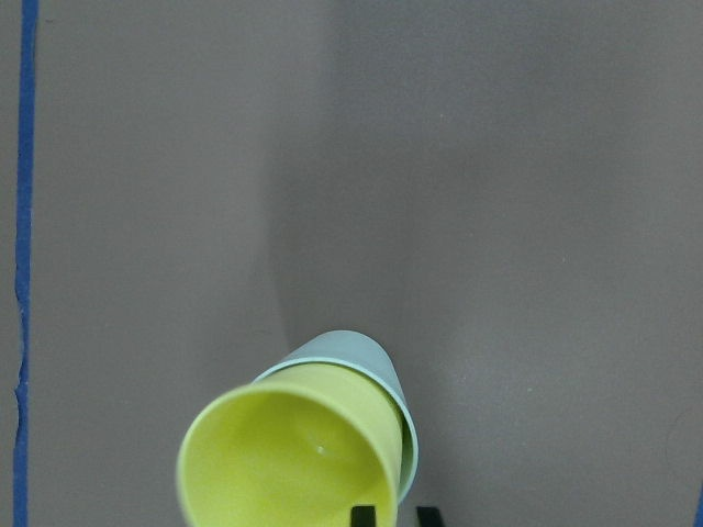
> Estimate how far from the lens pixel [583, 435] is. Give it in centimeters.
About 28.3 centimeters
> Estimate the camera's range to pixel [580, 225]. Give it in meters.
About 0.269 meters
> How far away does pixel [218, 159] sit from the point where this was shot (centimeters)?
About 28.4 centimeters
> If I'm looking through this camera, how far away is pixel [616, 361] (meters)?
About 0.276 meters
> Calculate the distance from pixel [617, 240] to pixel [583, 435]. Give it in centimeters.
About 11.0 centimeters
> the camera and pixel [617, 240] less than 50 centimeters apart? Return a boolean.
True
